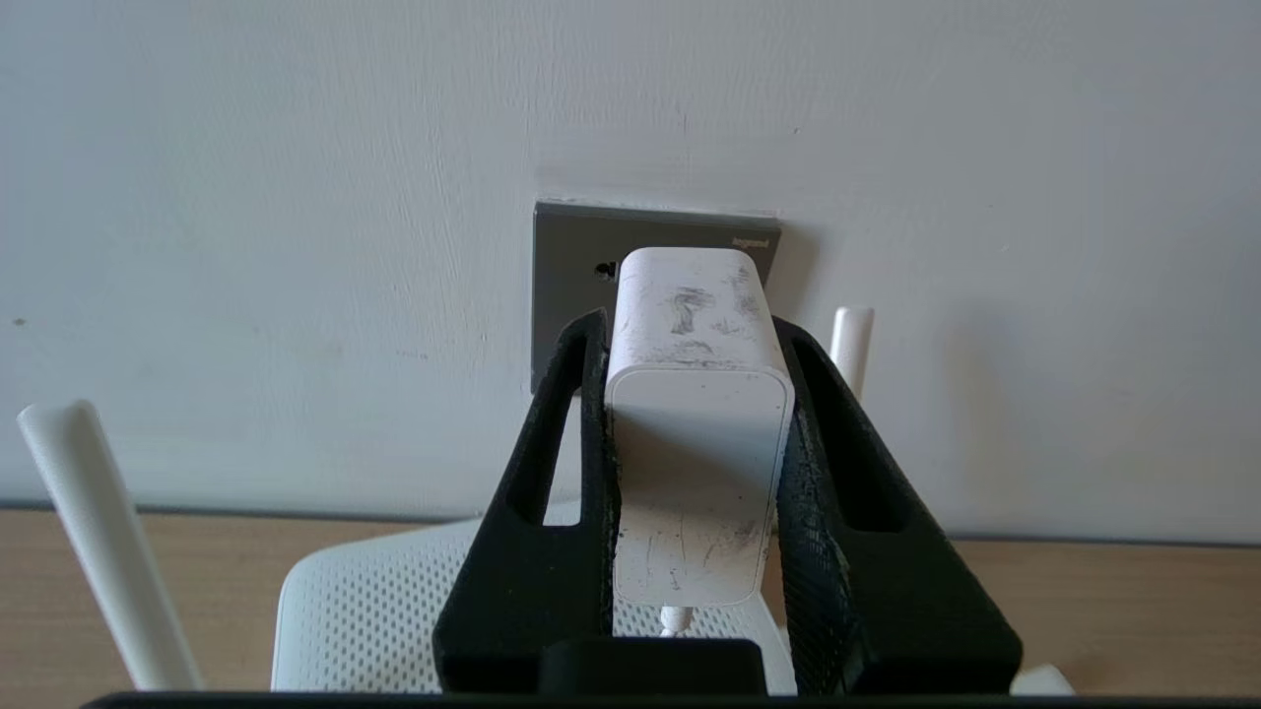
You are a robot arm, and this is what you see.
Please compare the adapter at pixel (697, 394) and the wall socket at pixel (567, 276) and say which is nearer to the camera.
Pretty sure it's the adapter.
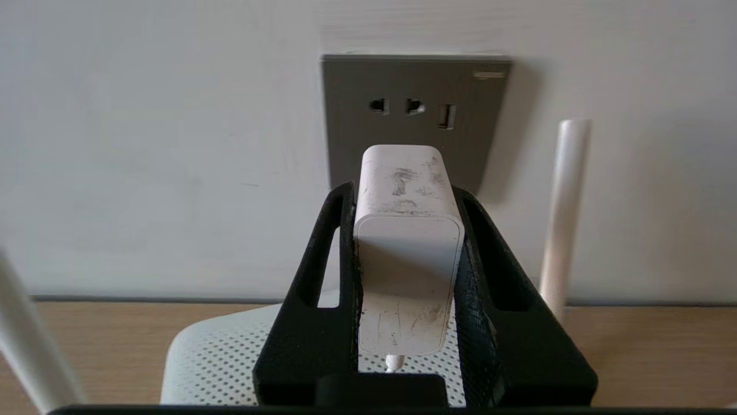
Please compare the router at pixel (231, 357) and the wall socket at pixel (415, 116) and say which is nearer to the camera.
Pretty sure it's the wall socket.
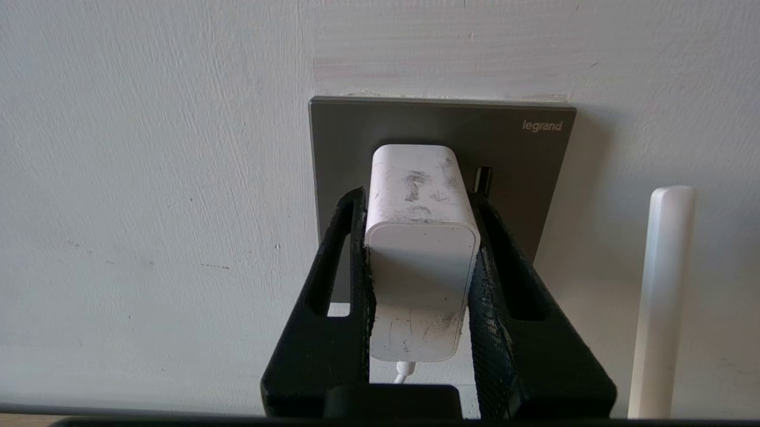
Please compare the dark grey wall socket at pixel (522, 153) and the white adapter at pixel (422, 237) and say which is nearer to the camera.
Pretty sure it's the white adapter.
